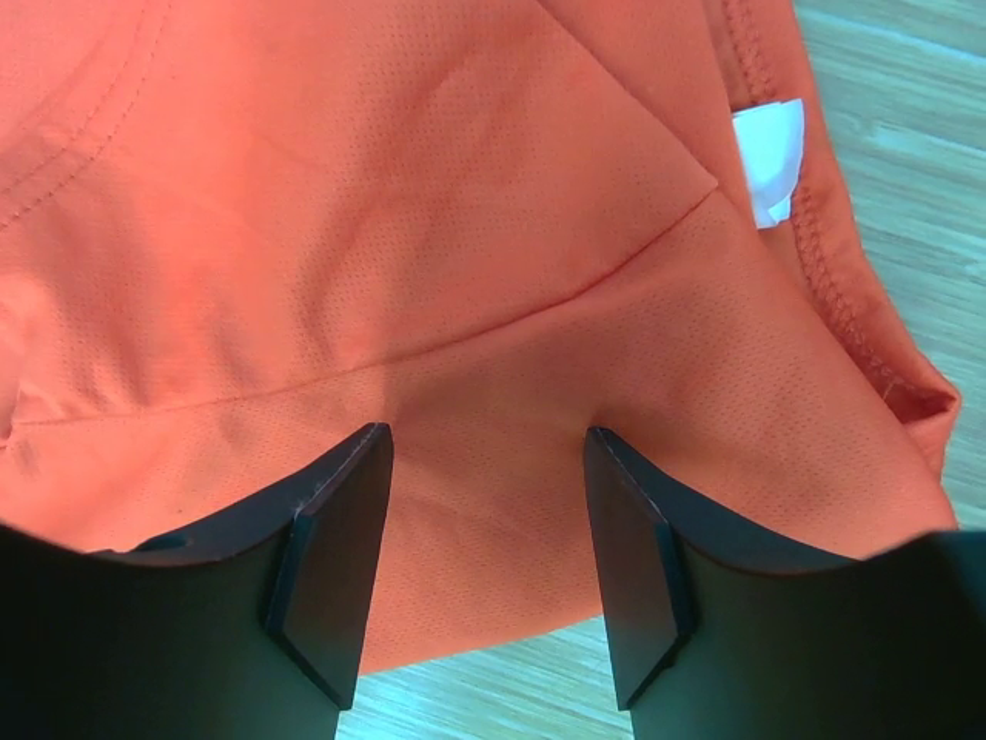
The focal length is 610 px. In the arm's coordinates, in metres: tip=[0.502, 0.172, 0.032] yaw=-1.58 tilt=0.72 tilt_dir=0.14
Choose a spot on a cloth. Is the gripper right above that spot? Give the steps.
Cloth: at (296, 222)
Spot straight below the gripper: (485, 439)
Gap right in the image ≈ -0.043 m
Gap up in the image ≈ 0.053 m
Image right, in the arm's axes = (cos(yaw), sin(yaw)) = (cos(-1.58), sin(-1.58)) = (-0.009, -1.000)
Image up, in the arm's axes = (-sin(yaw), cos(yaw)) = (1.000, -0.009)
Move = gap right × image right + gap up × image up = -0.043 × (-0.009, -1.000) + 0.053 × (1.000, -0.009) = (0.053, 0.043) m
New position = tip + move = (0.502, 0.172) + (0.053, 0.043) = (0.555, 0.215) m
Length of the move = √(0.053² + 0.043²) = 0.068 m
Lined up (within 0.02 m)? 0.068 ≥ 0.02, so no
